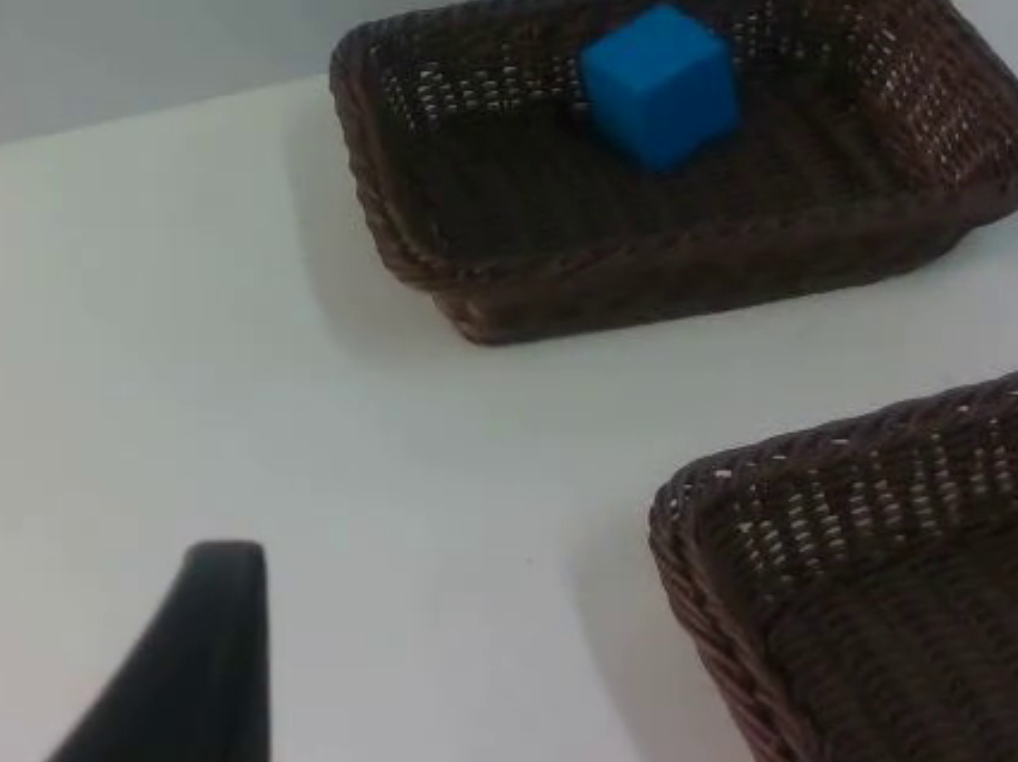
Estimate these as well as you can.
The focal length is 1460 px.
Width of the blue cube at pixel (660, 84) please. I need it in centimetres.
Maybe 7.1 cm.
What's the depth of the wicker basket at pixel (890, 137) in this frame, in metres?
Roughly 0.703 m.
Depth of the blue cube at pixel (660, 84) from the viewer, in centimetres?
67.1 cm, roughly.
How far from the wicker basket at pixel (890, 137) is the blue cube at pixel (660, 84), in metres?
roughly 0.122 m
